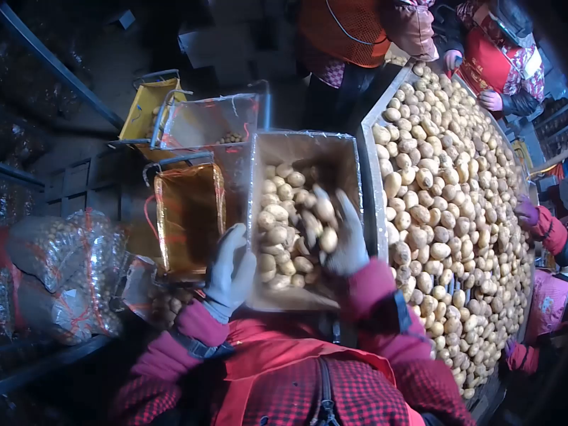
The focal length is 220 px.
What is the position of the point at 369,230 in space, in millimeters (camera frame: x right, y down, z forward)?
(182, 37, 440)

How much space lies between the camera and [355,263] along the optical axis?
0.33 metres

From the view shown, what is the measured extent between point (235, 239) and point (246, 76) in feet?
4.23

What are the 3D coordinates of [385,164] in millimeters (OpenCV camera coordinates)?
(242, -114, 469)

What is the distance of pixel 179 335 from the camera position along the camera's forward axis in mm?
290

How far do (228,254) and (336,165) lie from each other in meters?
0.39

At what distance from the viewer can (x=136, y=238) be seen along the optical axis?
3.650 feet

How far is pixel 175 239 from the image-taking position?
24.03 inches

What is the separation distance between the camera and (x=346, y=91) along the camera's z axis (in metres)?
0.69

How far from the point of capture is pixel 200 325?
294mm

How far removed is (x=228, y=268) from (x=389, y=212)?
1.156 ft

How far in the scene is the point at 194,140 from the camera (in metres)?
0.83

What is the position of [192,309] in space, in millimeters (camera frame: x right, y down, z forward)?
(-144, 158, 307)

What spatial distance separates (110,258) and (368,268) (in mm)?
1100

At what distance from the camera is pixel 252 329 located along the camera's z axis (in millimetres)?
461

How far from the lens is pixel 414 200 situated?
46.0 cm

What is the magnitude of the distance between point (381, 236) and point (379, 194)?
9.1 centimetres

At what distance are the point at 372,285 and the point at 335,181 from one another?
40.0 cm
